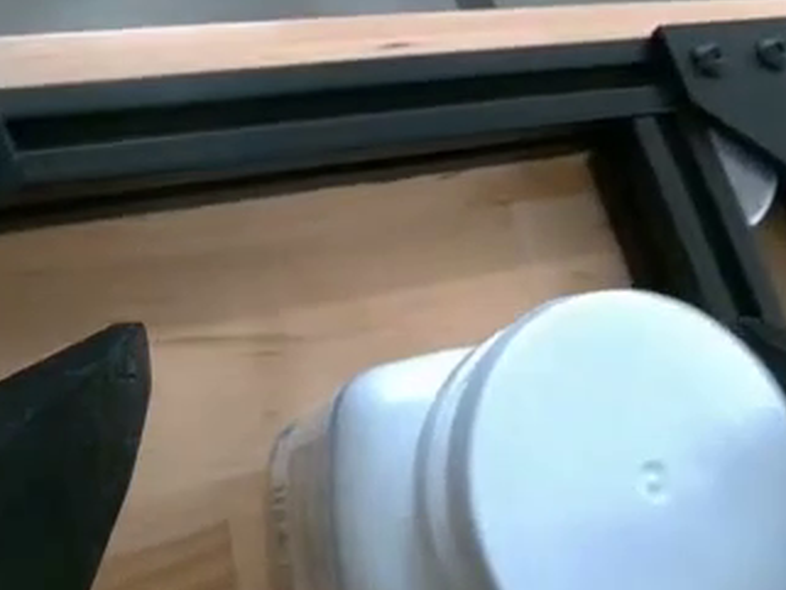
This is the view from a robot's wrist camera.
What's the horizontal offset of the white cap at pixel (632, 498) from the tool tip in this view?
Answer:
right: 14 millimeters
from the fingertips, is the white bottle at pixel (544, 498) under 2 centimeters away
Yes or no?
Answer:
no
